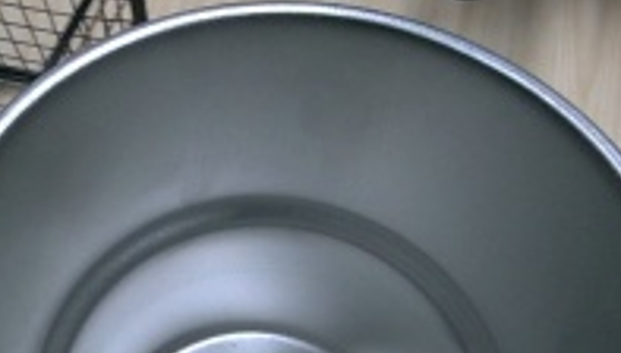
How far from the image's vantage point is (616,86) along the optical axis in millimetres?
372

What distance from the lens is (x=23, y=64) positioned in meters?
0.35

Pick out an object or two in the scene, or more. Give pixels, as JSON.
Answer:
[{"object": "cup", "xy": [313, 335]}]

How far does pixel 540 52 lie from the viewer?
1.250 feet

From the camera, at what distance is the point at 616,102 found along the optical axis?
0.36 meters
